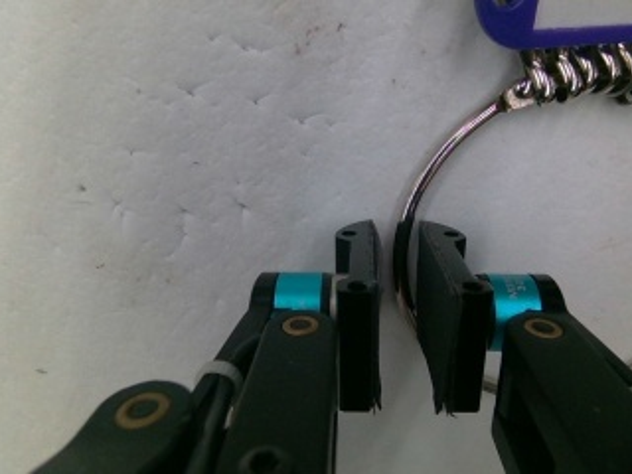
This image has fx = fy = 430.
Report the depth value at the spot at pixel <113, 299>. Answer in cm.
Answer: ~11.7 cm
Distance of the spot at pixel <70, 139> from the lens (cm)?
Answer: ~10.5 cm
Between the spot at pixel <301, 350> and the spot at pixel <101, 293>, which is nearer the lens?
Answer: The spot at pixel <301, 350>
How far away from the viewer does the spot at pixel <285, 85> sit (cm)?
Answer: ~9.7 cm
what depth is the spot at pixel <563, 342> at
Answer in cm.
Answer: ~6.0 cm
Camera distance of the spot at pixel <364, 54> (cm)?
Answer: ~9.4 cm
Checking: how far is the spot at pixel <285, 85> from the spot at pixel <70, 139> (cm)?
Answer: ~5.2 cm
